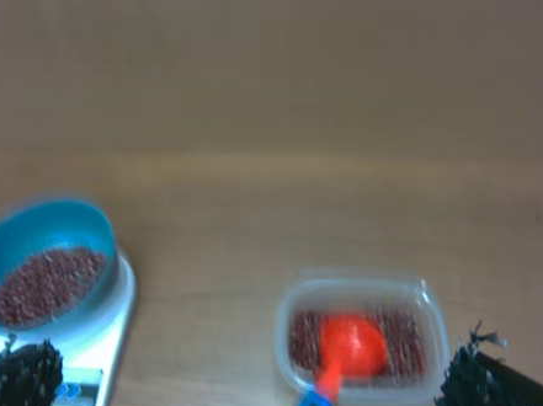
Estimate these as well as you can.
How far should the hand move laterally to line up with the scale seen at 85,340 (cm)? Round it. 19 left
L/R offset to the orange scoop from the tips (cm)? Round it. 9 right
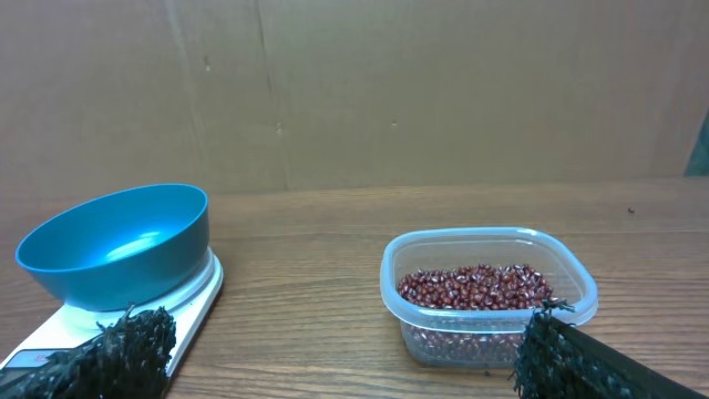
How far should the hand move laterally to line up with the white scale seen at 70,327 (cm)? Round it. 27 left
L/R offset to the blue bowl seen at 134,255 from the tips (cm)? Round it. 18 left
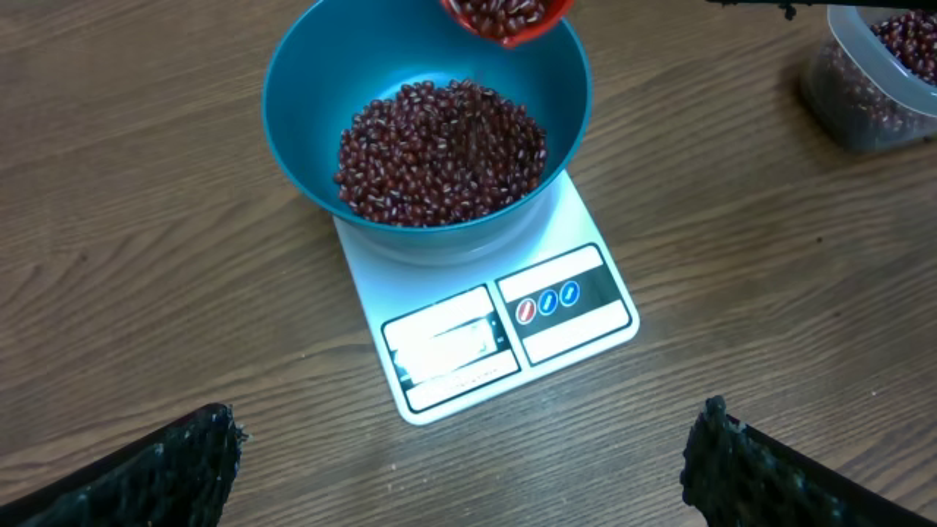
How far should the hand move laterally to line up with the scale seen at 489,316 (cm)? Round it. 1 right
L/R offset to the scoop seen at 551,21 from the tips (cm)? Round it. 3 right
